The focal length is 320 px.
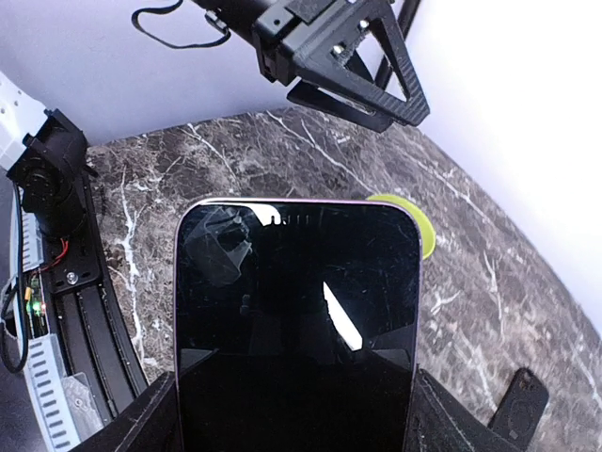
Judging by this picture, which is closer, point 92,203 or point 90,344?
point 90,344

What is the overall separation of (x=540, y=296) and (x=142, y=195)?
0.681 metres

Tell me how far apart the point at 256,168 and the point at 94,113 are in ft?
0.999

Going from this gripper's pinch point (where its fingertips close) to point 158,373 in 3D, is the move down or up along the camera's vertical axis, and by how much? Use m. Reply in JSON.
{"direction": "down", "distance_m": 0.093}

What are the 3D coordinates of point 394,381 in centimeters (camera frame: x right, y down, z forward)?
(3.0, 4.5, 8.3)

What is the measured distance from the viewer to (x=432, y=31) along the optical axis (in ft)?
2.037

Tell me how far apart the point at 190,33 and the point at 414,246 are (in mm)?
533

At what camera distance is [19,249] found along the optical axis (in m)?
0.294

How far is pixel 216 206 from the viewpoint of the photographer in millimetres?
88

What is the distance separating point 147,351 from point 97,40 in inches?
17.53

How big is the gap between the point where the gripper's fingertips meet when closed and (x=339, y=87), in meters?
0.149

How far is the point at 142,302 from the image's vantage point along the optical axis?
1.053 ft

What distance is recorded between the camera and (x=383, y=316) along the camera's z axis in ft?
0.281

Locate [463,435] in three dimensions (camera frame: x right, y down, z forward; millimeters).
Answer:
(39, 48, 56)

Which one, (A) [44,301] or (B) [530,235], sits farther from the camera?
(B) [530,235]

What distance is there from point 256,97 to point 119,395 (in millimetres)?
590

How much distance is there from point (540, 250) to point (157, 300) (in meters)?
0.720

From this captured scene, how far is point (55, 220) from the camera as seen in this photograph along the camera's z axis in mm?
301

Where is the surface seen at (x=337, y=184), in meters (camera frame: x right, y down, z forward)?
(0.072, -0.069, 0.514)

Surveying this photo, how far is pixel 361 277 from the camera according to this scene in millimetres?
87

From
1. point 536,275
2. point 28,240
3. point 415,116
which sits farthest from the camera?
point 536,275

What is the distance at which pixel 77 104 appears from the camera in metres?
0.429

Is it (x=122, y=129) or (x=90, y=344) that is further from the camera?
(x=122, y=129)

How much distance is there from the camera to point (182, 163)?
469 millimetres

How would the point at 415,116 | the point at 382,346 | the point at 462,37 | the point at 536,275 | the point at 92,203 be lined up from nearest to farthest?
the point at 382,346
the point at 415,116
the point at 92,203
the point at 536,275
the point at 462,37

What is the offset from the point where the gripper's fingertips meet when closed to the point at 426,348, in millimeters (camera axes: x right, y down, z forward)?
(166, 99, 264)

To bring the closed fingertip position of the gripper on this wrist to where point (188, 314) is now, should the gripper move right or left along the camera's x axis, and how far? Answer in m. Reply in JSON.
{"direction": "left", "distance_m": 0.030}
